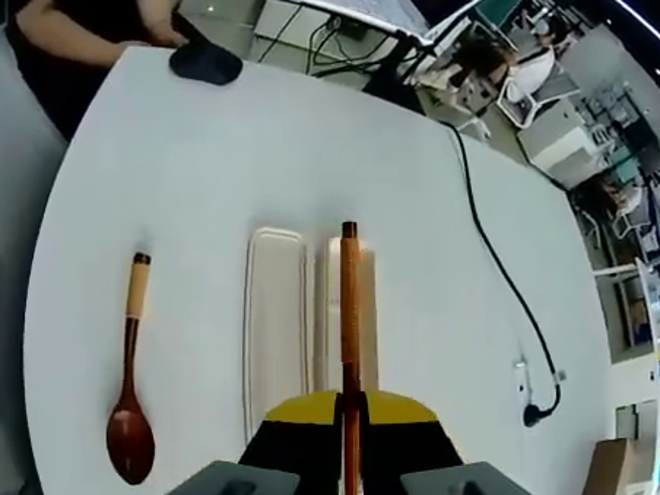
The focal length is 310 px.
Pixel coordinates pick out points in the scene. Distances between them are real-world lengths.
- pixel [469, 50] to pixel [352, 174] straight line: 87 in
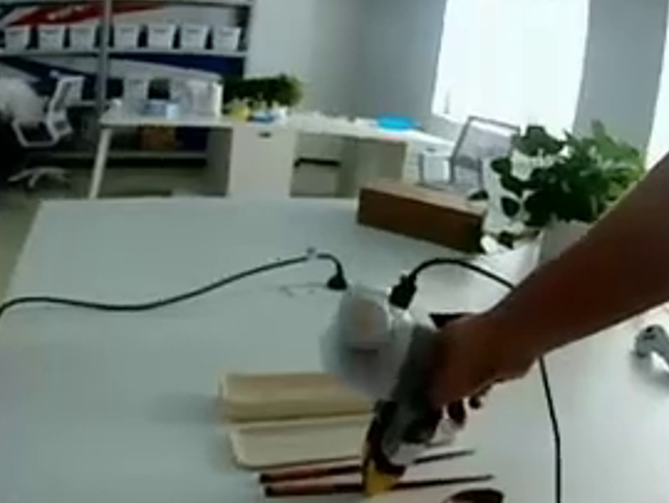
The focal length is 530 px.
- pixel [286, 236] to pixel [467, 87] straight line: 173 in
